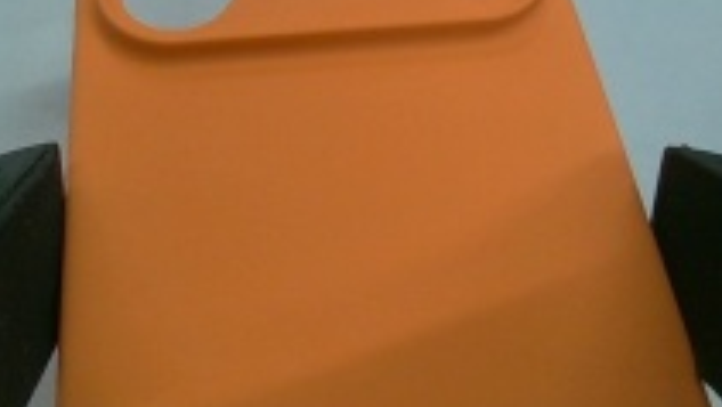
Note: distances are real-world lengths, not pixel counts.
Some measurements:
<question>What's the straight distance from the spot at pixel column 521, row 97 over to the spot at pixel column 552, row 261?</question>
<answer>21 mm</answer>
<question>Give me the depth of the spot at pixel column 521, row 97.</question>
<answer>94 mm</answer>
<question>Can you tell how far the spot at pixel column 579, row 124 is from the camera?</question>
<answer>93 mm</answer>
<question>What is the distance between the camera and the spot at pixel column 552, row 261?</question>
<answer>85 mm</answer>
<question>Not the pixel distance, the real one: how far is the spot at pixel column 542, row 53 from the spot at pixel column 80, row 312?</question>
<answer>64 mm</answer>
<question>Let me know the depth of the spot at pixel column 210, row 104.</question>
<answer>89 mm</answer>
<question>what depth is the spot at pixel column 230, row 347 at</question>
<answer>77 mm</answer>
